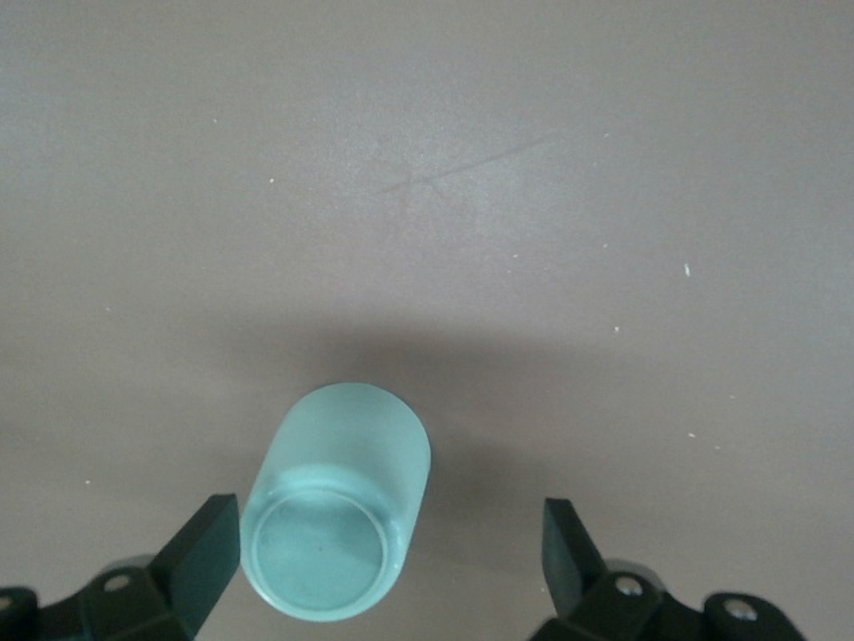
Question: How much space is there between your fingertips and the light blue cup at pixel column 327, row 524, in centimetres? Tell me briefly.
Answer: The fingertips are 2.4 cm from the light blue cup at pixel column 327, row 524.

